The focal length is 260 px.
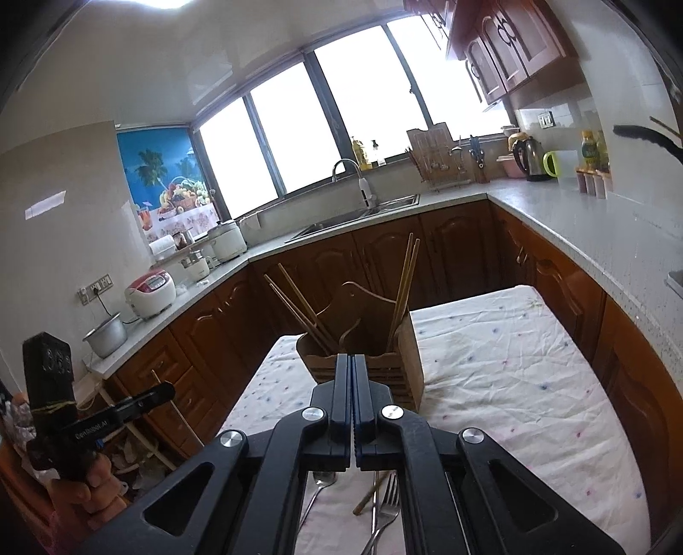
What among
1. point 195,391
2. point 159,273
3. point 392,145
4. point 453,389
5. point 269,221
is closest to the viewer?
point 453,389

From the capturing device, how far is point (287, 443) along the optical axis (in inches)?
2.56

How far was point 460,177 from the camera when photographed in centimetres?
137.6

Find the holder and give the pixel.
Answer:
(372, 367)

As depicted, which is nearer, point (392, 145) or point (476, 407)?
point (476, 407)

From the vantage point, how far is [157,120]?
1457 mm

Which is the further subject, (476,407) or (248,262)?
(248,262)

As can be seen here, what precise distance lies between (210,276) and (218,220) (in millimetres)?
986

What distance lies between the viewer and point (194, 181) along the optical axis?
1968 millimetres

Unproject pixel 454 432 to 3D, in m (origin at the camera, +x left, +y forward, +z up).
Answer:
(-0.138, 0.282, -0.177)

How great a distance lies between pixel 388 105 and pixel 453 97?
19.56 inches

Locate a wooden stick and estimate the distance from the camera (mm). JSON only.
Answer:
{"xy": [370, 491], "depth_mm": 247}

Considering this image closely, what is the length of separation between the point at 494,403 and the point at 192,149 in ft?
9.181

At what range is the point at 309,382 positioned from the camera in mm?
480

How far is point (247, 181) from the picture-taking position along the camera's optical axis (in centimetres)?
210.7

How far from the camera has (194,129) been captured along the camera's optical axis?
1.892 m

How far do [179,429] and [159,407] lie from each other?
0.488ft

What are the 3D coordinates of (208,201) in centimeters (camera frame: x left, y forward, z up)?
(130.5, 212.2, 86.0)

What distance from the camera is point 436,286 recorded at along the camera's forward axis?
134.9 cm
